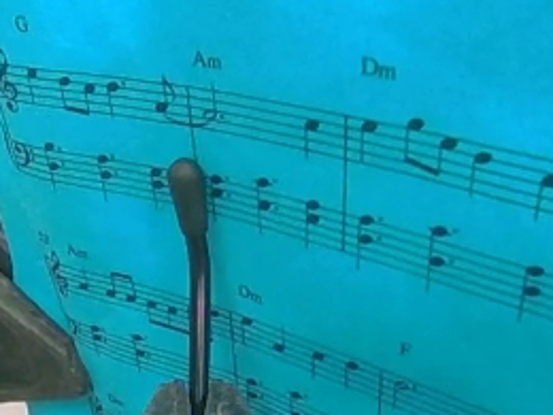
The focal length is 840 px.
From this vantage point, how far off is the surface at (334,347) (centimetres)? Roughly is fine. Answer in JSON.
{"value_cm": 14}
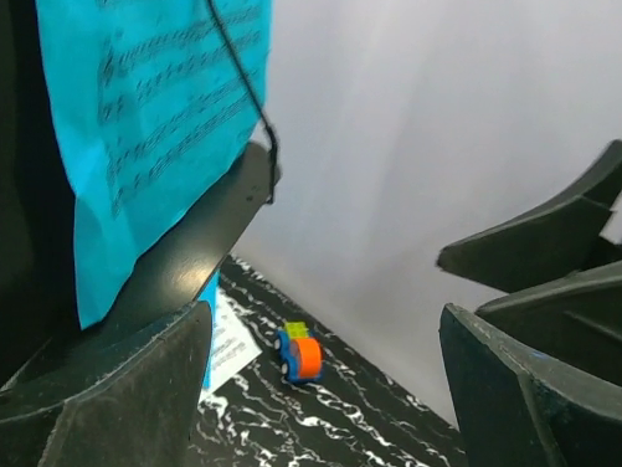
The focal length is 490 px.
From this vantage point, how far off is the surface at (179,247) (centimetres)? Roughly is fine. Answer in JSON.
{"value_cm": 24}
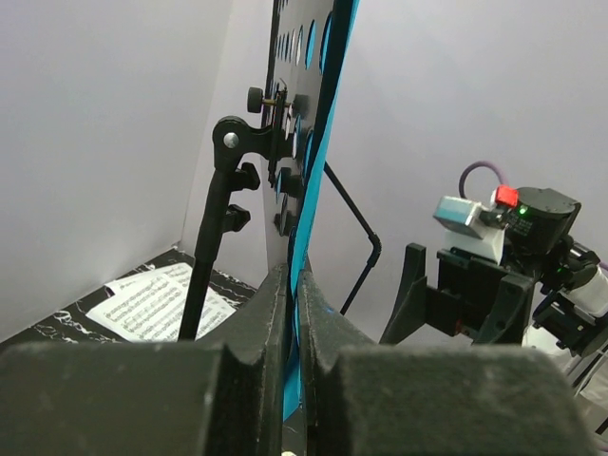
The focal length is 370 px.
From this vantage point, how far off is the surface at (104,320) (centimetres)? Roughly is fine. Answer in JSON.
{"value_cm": 76}
